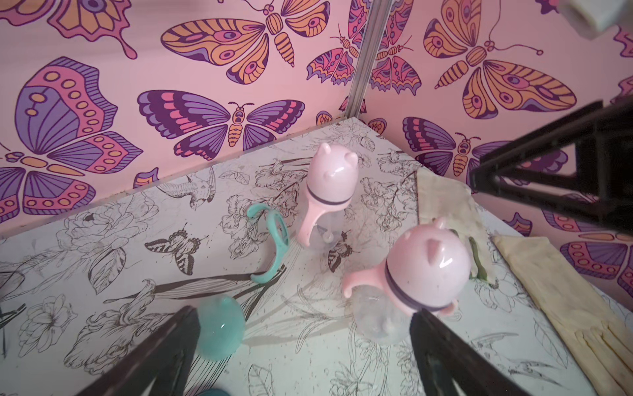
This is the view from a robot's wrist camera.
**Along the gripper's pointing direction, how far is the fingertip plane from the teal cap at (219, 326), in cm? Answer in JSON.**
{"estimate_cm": 10.4}

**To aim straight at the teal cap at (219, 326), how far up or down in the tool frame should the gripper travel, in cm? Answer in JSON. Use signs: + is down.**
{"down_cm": 15.8}

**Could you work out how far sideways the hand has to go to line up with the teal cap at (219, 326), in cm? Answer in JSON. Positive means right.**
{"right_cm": -10.1}

